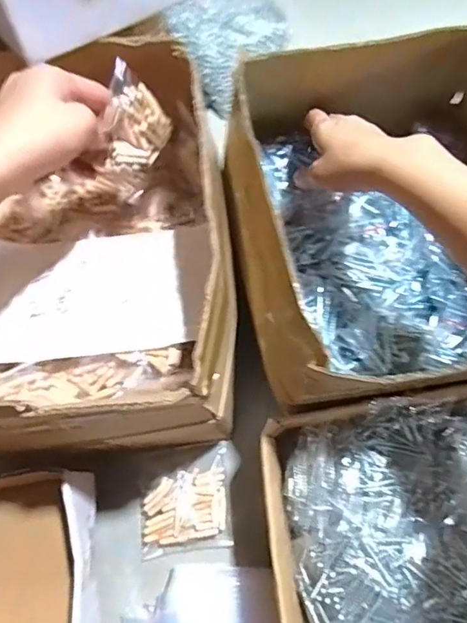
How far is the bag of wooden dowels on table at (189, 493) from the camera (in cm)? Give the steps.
Endpoints: (223, 441), (223, 548)
Real size ≈ 11.1 cm
Size in pixels = 548 - 441 = 107 px
Focal length ≈ 500 px
Depth = focal length · real size / size in pixels = 500 · 11.1 / 107 = 51.9 cm
